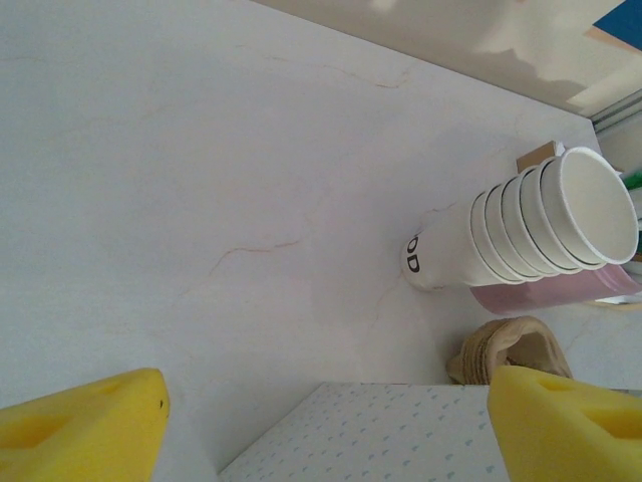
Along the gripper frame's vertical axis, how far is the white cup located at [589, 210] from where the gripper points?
The gripper should go 3.6 centimeters down.
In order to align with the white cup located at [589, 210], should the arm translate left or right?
right
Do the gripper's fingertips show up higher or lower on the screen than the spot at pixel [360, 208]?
In the photo, the gripper's fingertips appear lower than the spot at pixel [360, 208].
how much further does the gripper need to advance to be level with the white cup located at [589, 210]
20.9 centimeters ahead.
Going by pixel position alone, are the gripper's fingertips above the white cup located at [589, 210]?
No.
